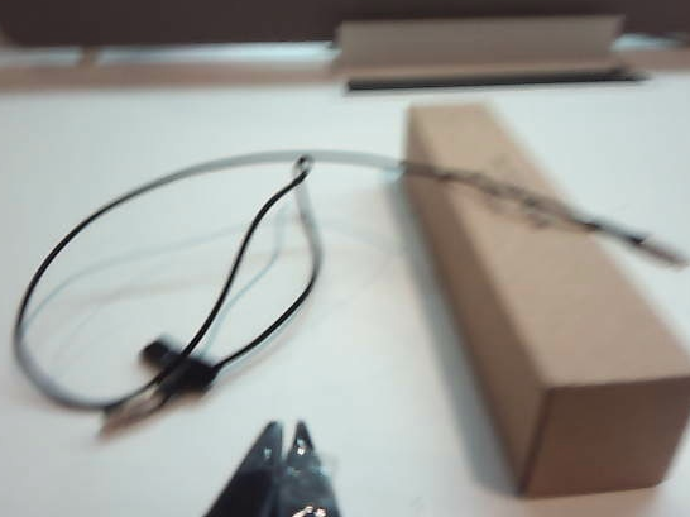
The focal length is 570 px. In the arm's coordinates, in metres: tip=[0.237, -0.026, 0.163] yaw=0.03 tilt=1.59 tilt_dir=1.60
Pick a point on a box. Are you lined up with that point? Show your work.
Box: at (592, 387)
Spot straight below the gripper: below the image
Error right in the image ≈ 0.102 m
Error up in the image ≈ 0.099 m
Image right, in the arm's axes = (cos(yaw), sin(yaw)) = (cos(0.03), sin(0.03)) = (1.000, 0.030)
Image up, in the arm's axes = (-sin(yaw), cos(yaw)) = (-0.030, 1.000)
Move = error right * image right + error up * image up = 0.102 * (1.000, 0.030) + 0.099 * (-0.030, 1.000) = (0.099, 0.102) m
New position = tip + move = (0.237, -0.026) + (0.099, 0.102) = (0.336, 0.076) m
Distance to move = sqrt(0.099^2 + 0.102^2) = 0.142 m
Lined up (within 0.02 m)? 0.142 >= 0.02, so no
